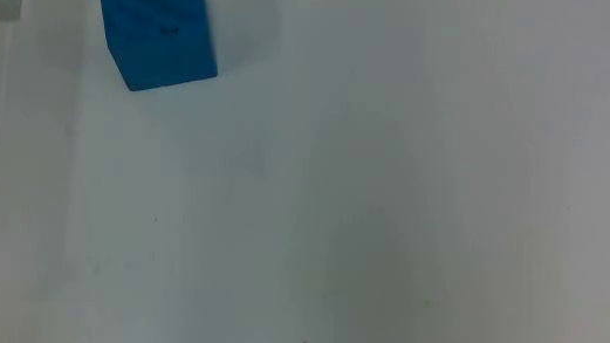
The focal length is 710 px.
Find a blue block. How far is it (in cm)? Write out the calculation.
Position in the image: (156, 20)
Edge pixels: (105, 33), (206, 15)
Apparent size = √((206 − 105)² + (33 − 15)²) = 103 px
Real size ≈ 5.0 cm
Depth = focal length × real size / apparent size = 710 × 5.0 / 103 = 34.5 cm
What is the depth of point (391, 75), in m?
0.38
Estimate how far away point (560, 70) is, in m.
0.38
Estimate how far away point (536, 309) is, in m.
0.35
